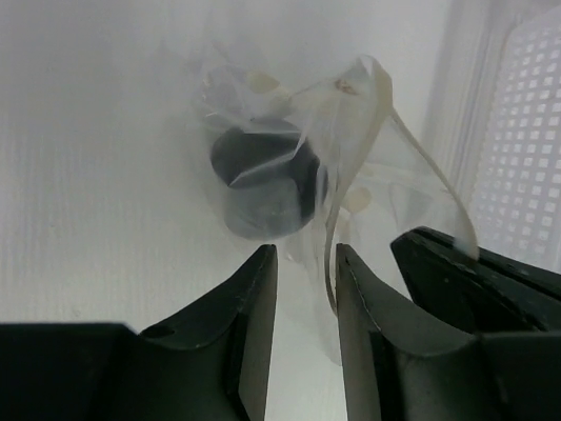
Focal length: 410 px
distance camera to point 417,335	7.1 centimetres.
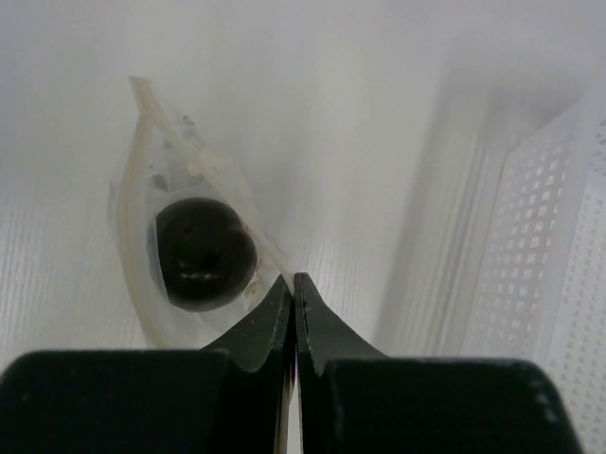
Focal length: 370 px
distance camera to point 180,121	25.1 centimetres.
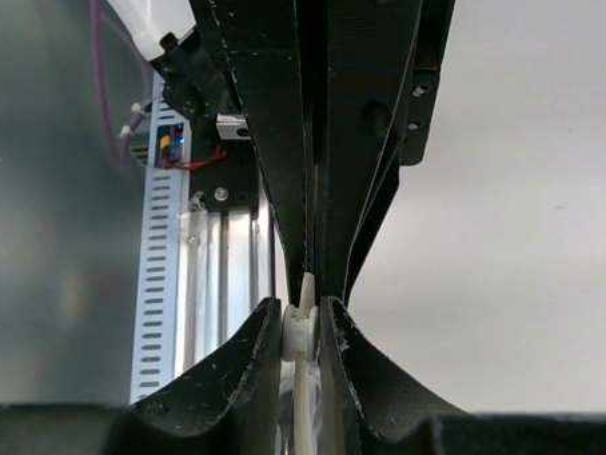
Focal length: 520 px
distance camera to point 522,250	47.9 centimetres.
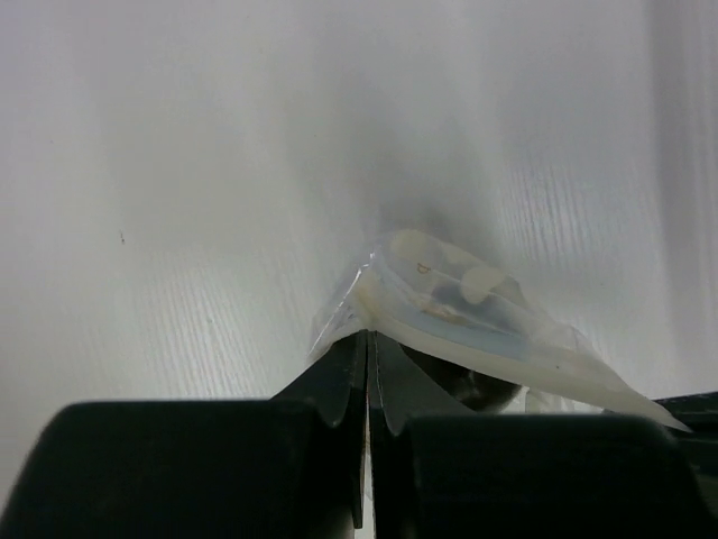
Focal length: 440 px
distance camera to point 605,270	23.4 centimetres.
